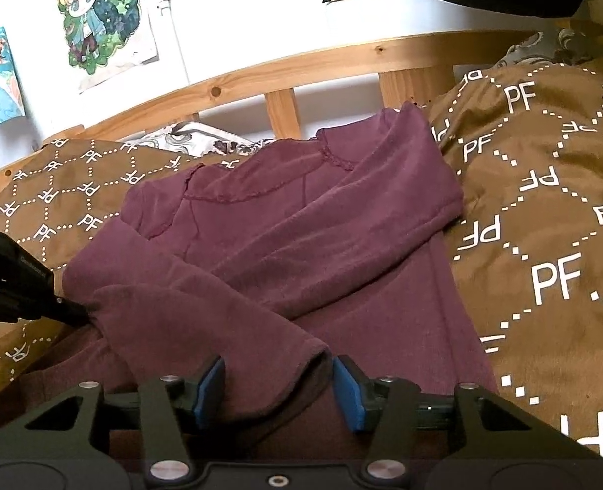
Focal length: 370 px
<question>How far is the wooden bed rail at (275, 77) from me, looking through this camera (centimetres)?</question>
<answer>55.3 cm</answer>
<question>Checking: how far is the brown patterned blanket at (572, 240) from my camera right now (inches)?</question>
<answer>7.0 in</answer>
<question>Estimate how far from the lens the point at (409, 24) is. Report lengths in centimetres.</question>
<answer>51.4 cm</answer>
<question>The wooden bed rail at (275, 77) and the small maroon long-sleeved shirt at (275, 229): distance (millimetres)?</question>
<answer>353 mm</answer>
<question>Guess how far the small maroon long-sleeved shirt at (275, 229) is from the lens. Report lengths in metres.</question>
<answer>0.313 m</answer>
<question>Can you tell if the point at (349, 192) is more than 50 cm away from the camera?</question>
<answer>No</answer>
